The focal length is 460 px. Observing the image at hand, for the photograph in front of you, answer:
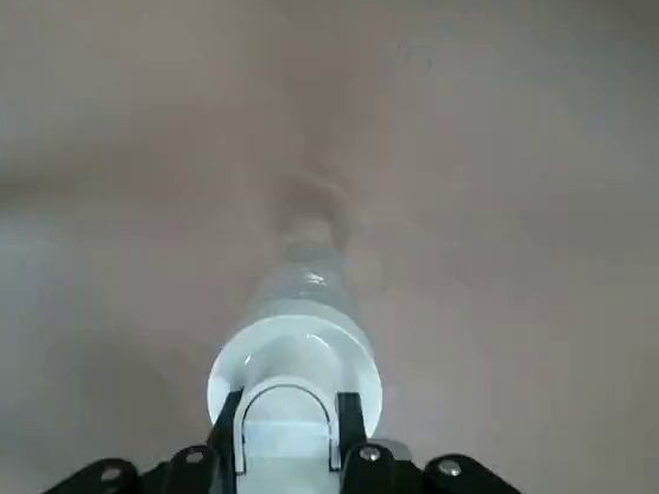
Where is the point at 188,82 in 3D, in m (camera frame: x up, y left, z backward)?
(0.136, 0.117, -0.377)

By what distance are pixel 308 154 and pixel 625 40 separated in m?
0.268

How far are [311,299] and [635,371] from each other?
37.9 centimetres

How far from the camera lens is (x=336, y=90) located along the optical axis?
14.83 inches

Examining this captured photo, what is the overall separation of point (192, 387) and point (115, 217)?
0.557ft

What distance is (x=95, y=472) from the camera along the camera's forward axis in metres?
0.101

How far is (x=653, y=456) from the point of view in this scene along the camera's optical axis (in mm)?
430

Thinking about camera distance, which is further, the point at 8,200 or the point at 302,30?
the point at 8,200

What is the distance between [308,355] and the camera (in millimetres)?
151

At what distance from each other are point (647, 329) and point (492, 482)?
1.305 feet

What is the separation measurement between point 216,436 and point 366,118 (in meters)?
0.308

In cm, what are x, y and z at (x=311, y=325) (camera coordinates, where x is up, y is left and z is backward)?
(-2.8, 0.6, -16.3)

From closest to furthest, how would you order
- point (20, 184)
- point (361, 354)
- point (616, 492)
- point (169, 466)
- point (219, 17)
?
point (169, 466), point (361, 354), point (219, 17), point (20, 184), point (616, 492)

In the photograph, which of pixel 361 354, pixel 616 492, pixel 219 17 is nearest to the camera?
pixel 361 354

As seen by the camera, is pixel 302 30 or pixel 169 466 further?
pixel 302 30

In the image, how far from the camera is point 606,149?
1.252 ft

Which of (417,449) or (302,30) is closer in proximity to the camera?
(302,30)

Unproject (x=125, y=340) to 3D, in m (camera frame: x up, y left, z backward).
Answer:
(-0.086, 0.188, -0.418)

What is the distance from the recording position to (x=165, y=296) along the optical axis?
41.0 cm

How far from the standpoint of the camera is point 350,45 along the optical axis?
1.216ft

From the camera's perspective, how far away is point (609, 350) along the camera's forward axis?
1.353ft

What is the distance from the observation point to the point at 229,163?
0.388 metres

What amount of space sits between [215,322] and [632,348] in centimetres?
37.4
